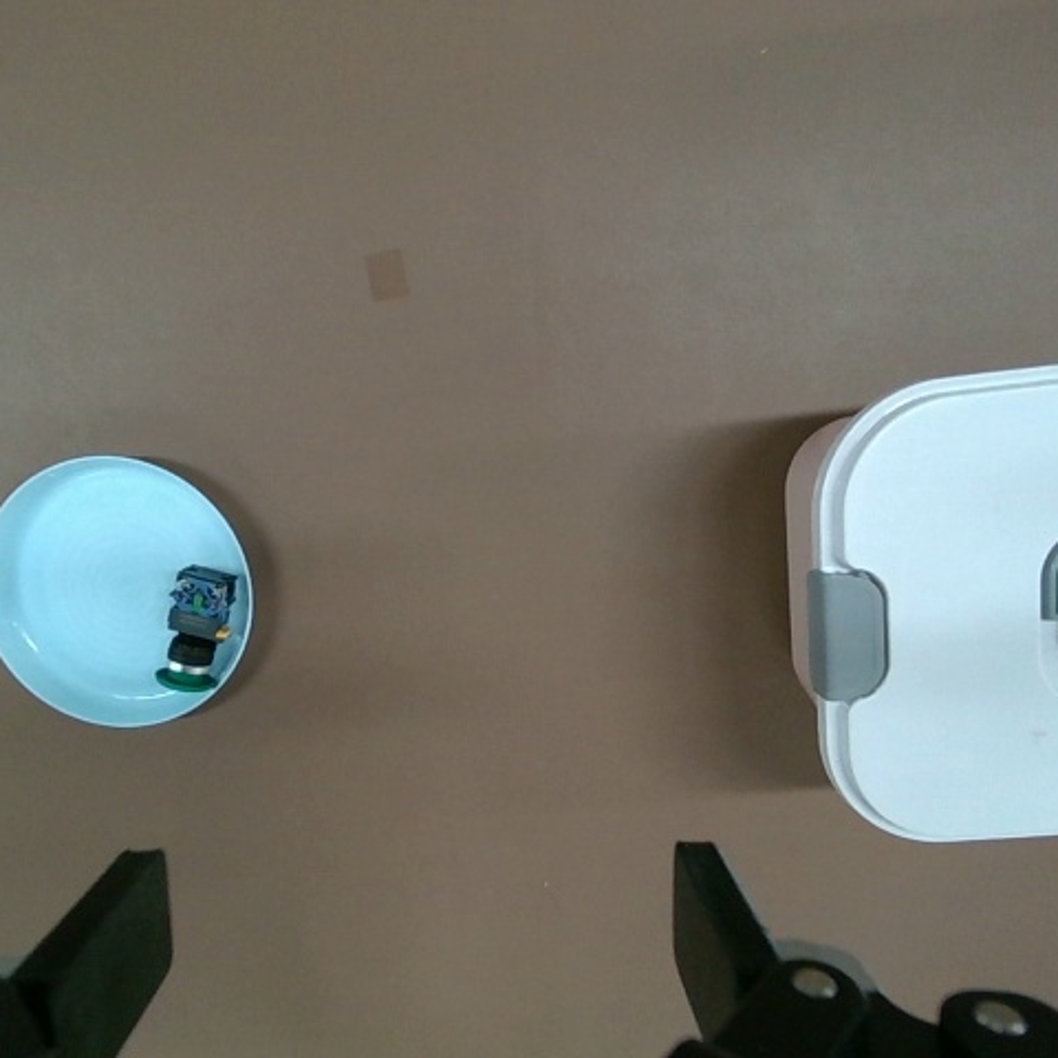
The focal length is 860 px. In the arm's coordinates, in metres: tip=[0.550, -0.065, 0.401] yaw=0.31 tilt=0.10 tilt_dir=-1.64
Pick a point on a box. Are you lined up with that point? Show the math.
Box: at (1003, 607)
Spot straight below the gripper: (488, 519)
Offset right in the picture ≈ 0.253 m
Offset up in the picture ≈ -0.022 m
Picture right, in the arm's axes = (cos(yaw), sin(yaw)) = (cos(0.31), sin(0.31)) = (0.952, 0.305)
Picture up, in the arm's axes = (-sin(yaw), cos(yaw)) = (-0.305, 0.952)
Move = offset right × picture right + offset up × picture up = 0.253 × (0.952, 0.305) + (-0.022) × (-0.305, 0.952) = (0.248, 0.056) m
Target = tip + move = (0.550, -0.065) + (0.248, 0.056) = (0.798, -0.009) m
Distance to move = √(0.248² + 0.056²) = 0.254 m
Lined up (within 0.02 m)? 0.254 ≥ 0.02, so no
